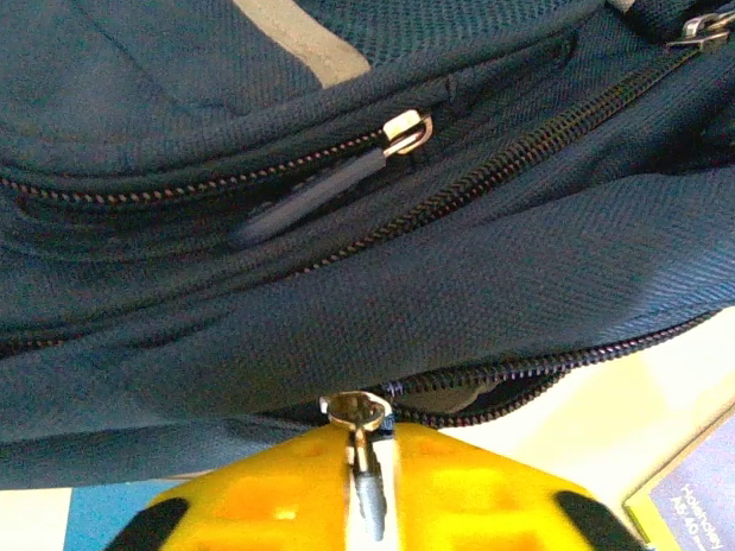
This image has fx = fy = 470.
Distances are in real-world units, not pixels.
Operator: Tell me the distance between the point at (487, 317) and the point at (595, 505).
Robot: Approx. 3.2 centimeters.
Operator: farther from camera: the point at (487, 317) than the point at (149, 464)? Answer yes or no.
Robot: No.
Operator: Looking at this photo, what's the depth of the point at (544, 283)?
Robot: Approx. 8.1 centimeters.
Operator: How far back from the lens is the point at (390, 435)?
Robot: Approx. 9.1 centimeters.
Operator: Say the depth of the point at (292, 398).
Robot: Approx. 8.6 centimeters.
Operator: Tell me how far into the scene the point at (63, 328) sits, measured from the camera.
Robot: Approx. 9.9 centimeters.
